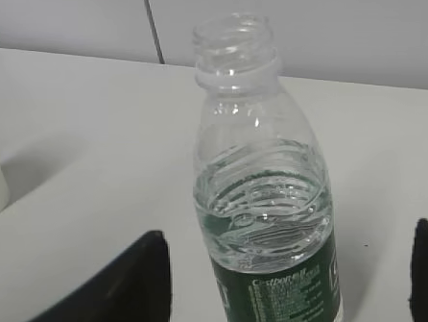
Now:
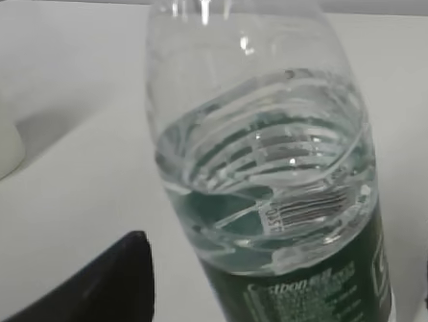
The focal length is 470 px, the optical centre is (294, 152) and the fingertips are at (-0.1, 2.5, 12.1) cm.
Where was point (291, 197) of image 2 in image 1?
[278, 223]
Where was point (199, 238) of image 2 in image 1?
[215, 248]
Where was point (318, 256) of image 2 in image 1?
[295, 261]
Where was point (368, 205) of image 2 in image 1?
[325, 231]
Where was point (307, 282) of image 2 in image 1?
[291, 277]
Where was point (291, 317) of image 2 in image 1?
[279, 302]
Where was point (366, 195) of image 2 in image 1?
[325, 225]
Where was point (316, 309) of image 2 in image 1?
[295, 297]
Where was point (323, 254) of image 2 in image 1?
[299, 259]
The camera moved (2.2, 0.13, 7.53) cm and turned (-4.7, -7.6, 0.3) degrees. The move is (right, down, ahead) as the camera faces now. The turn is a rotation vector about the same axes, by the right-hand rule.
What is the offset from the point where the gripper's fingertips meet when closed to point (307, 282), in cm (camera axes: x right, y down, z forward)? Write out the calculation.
In image 1: (291, 277)
Lens distortion: small
Corrected for the turn = (291, 277) rotated by (4.7, 7.6, -0.3) degrees = (354, 237)
Parallax in x = 354 - 307 = 47 px
Pixels from centre = 354 - 294 = 60 px
Depth = (focal length × move right - pixels from centre × move ahead) / parallax = (470 × 2.2 - 60 × 7.53) / 47 = (1034 - 451.8) / 47 = 582.2 / 47 = 12.4 cm
Right of the camera = (x - centre x) × depth / focal length = (307 - 294) × 12.4 / 470 = 0.3 cm
Down from the camera = (y - centre y) × depth / focal length = (282 - 152) × 12.4 / 470 = 3.4 cm
From the fingertips = (right, down, depth) - fingertips = (0.3, 3.4, 12.4) - (-0.1, 2.5, 12.1) = (0.4, 0.9, 0.3) cm
Is that point where the fingertips would close? yes
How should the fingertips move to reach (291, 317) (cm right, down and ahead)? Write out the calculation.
In image 1: (279, 302)
Lens distortion: small
Corrected for the turn = (279, 302) rotated by (4.7, 7.6, -0.3) degrees = (342, 261)
Parallax in y = 261 - 317 = -56 px
Pixels from centre = 261 - 152 = 109 px
Depth = (focal length × move down - pixels from centre × move ahead) / parallax = (470 × 0.13 - 109 × 7.53) / (-56) = (61.1 - 820.77) / (-56) = -759.67 / (-56) = 13.6 cm
Right of the camera = (x - centre x) × depth / focal length = (291 - 294) × 13.6 / 470 = -0.1 cm
Down from the camera = (y - centre y) × depth / focal length = (317 - 152) × 13.6 / 470 = 4.8 cm
From the fingertips = (right, down, depth) - fingertips = (-0.1, 4.8, 13.6) - (-0.1, 2.5, 12.1) = (0.0, 2.3, 1.5) cm
Is that point where the fingertips would close? no
